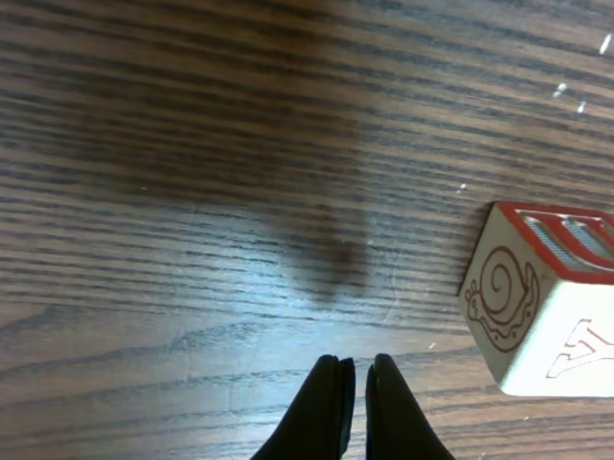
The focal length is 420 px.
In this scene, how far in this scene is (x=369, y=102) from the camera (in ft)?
0.267

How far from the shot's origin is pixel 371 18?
0.073 metres

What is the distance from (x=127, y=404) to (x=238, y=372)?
36 millimetres

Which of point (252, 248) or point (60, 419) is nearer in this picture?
point (252, 248)

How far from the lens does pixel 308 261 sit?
0.102 m

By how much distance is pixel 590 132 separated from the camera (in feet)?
0.276

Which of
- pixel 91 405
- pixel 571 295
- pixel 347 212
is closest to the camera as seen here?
pixel 571 295

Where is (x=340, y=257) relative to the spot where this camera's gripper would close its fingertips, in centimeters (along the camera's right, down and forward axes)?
(0.0, -2.7, 0.6)

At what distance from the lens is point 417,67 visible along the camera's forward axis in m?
0.078

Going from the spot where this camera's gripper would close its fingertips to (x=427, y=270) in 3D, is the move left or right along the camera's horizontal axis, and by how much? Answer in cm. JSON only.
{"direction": "right", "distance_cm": 2.3}

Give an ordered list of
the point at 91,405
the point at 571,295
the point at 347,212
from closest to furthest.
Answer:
the point at 571,295 < the point at 347,212 < the point at 91,405

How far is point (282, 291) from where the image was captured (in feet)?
0.349

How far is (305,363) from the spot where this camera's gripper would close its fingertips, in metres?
0.028

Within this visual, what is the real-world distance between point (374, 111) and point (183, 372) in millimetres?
89

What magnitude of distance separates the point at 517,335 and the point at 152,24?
89mm

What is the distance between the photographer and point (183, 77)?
79 mm

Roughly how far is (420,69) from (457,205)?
3.2 cm

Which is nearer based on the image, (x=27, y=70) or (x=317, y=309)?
(x=27, y=70)

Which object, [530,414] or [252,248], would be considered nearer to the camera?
[252,248]

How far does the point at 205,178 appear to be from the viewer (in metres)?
0.090

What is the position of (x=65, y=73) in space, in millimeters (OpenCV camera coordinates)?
(-43, -28, 79)

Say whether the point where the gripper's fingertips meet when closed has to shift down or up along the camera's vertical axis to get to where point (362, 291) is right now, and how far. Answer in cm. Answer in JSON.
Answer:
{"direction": "up", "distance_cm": 1.8}

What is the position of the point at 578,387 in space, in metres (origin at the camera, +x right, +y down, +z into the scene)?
(0.057, 0.033, 0.082)

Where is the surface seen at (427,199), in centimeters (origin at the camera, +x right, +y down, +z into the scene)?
(2.8, -0.7, 9.3)

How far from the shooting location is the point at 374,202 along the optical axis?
3.67 inches

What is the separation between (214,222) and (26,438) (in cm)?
10.1

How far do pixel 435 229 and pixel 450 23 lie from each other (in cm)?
4.5
